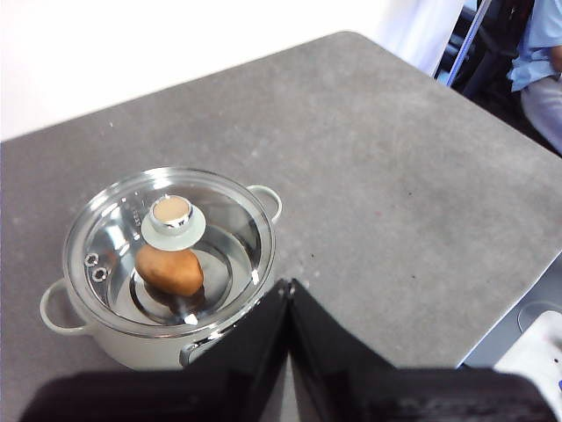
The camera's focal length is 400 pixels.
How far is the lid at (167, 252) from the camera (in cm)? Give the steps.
Real size ≈ 23.4 cm
Edge pixels: (67, 276), (270, 228)
Size in pixels = √((270 - 67)² + (276 - 228)²) = 209 px
Distance from the camera = focal length × real size / size in pixels = 400 × 23.4 / 209 = 44.8 cm
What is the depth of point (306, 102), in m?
0.896
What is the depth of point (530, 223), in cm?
73.0
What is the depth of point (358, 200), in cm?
72.7
